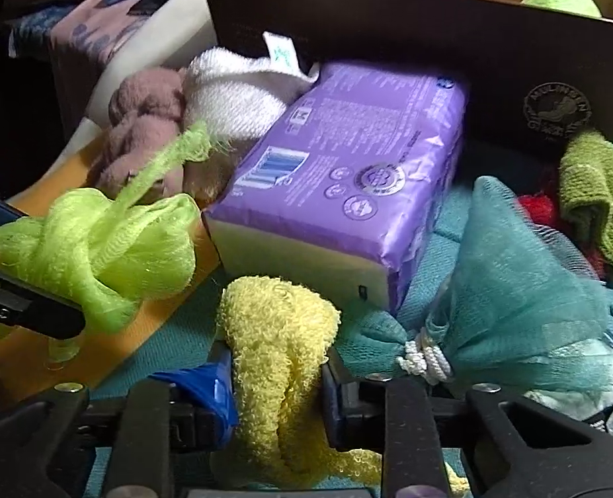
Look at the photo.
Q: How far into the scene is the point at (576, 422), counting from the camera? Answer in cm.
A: 7.2
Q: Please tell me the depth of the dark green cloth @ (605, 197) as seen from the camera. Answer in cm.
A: 21.6
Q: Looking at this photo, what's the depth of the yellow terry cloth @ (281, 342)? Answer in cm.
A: 12.9
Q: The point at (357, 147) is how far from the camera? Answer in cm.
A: 24.7
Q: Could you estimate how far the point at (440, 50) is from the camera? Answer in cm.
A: 27.6
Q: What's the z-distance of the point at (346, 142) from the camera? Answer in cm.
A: 25.2
